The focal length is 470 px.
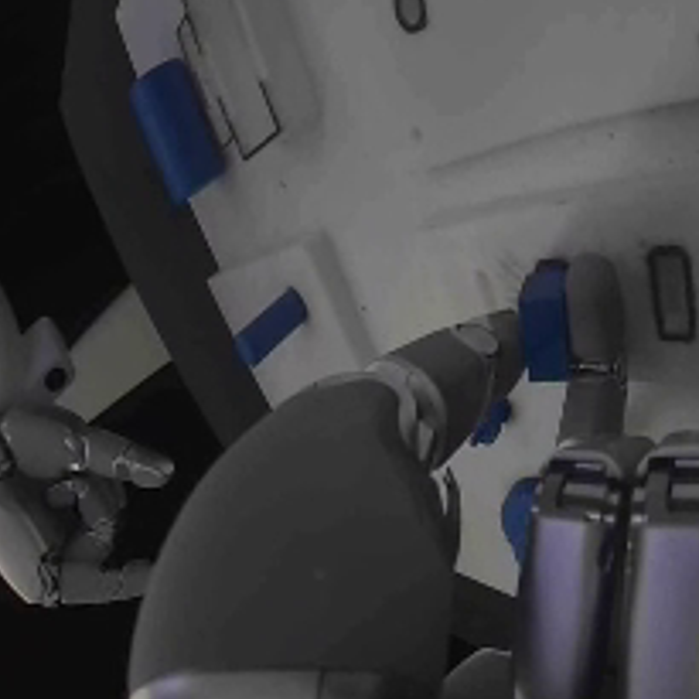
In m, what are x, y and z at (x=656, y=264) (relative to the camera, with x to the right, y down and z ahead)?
(0.075, -0.019, 0.098)

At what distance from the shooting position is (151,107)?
0.23m

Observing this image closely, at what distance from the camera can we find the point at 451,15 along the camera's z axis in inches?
4.39

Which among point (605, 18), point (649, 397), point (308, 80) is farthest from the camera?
point (308, 80)

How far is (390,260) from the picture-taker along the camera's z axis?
194 mm

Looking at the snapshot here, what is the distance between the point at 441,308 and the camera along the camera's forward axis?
17.2 cm

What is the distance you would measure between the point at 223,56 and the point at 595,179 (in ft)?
0.51

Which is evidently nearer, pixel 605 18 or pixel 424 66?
pixel 605 18

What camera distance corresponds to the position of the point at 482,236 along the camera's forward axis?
141 mm

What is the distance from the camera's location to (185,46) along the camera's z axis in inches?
8.37

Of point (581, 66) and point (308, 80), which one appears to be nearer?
point (581, 66)

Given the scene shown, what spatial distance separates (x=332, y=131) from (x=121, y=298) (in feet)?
4.81

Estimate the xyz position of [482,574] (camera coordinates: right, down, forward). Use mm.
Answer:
(77, 111, 262)

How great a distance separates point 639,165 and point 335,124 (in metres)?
0.12

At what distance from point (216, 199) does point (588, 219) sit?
244 mm

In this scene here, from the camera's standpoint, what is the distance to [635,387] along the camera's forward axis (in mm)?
128

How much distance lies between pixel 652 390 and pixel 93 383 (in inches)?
66.69

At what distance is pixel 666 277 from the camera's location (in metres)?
0.10

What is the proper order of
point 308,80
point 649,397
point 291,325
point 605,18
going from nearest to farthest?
point 605,18 < point 649,397 < point 308,80 < point 291,325

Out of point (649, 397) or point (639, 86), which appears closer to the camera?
point (639, 86)

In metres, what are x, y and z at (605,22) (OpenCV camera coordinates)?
(0.052, -0.060, 0.082)

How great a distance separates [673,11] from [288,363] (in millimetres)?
258

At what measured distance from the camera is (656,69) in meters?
0.08
